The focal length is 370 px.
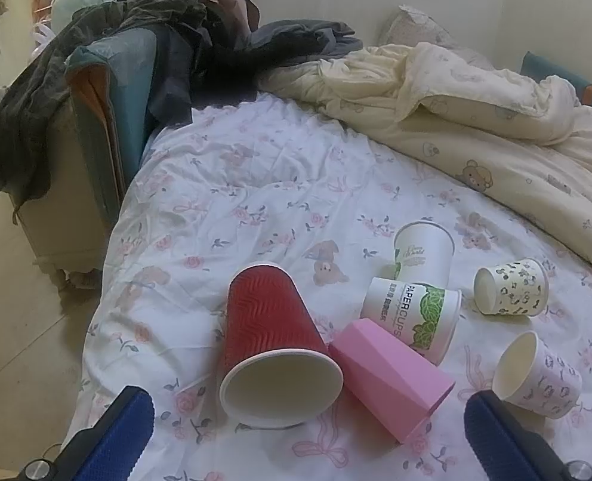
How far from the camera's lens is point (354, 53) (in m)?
0.941

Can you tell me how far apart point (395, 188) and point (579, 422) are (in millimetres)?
427

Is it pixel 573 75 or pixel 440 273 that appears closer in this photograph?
pixel 440 273

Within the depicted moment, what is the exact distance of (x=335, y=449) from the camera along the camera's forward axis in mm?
244

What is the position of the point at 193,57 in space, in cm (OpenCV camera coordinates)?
(-25.1, -45.4, 79.9)

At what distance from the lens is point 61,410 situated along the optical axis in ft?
2.187

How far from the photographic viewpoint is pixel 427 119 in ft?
2.025

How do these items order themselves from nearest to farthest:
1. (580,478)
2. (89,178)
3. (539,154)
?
1. (580,478)
2. (89,178)
3. (539,154)

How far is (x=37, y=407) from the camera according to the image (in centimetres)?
66.1

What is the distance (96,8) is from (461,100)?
811 mm

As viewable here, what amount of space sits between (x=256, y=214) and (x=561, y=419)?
43.1cm

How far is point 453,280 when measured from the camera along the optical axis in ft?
1.357

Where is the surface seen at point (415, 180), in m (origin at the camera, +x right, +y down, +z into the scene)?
(0.199, -0.104, 0.591)

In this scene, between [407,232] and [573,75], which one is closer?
[407,232]

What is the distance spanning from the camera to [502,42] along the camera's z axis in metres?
1.475

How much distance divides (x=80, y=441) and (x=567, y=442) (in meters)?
0.381

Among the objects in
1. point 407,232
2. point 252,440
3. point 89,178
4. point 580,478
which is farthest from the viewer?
point 89,178

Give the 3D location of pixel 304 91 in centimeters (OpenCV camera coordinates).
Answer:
(1.7, -35.4, 81.8)

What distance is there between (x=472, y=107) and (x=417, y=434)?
1.761 ft

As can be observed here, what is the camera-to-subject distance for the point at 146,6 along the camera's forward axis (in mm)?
682

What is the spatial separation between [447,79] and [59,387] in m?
1.072

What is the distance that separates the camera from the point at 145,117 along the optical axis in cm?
60.2

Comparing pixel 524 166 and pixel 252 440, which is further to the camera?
pixel 524 166
